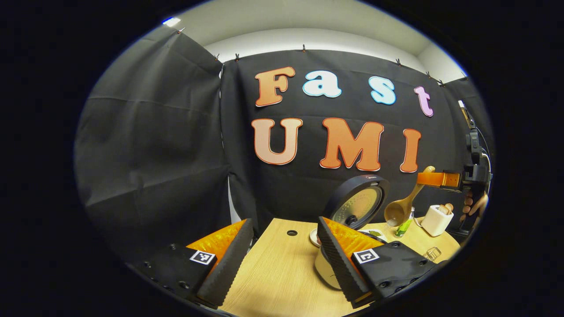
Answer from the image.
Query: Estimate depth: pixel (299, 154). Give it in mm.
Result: 796
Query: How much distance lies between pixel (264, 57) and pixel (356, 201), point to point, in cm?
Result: 115.9
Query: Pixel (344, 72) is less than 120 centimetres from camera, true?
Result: Yes.
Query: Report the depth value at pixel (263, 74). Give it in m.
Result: 0.796
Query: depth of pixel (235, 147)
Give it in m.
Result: 0.924
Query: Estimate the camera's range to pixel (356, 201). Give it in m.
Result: 0.347
